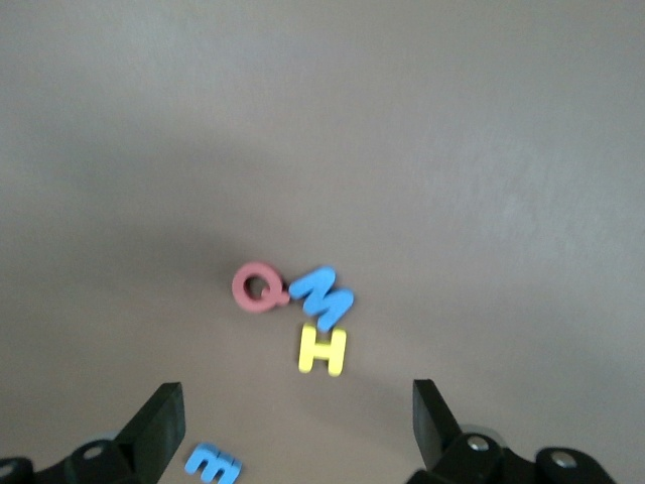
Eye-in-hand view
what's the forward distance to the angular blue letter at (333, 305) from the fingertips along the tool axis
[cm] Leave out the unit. 9
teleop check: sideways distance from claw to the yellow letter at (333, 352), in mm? 17 to the right
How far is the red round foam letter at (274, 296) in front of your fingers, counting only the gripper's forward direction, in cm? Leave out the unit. 9
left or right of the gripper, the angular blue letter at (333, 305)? right
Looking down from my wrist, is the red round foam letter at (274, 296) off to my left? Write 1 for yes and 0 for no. 1
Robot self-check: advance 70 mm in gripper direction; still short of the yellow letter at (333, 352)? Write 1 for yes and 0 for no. 1
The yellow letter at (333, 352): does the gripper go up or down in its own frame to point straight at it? down
